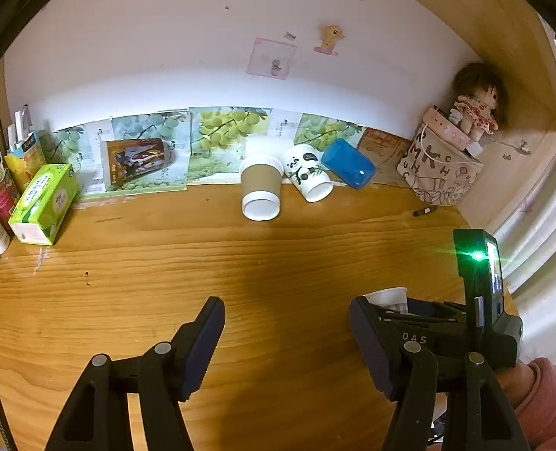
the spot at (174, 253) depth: 28 centimeters
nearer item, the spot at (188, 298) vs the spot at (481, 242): The spot at (481, 242)
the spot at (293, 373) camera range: 21 centimeters
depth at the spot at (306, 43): 31 centimeters
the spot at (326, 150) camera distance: 46 centimeters
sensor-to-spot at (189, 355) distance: 7 centimeters
